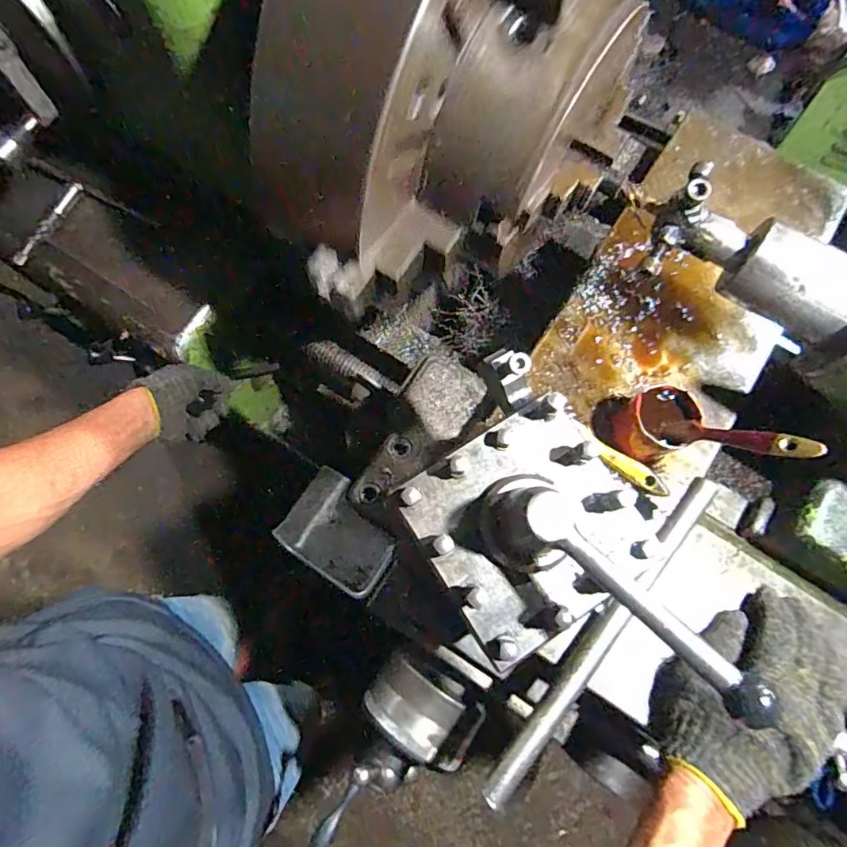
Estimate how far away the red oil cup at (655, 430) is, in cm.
51.0
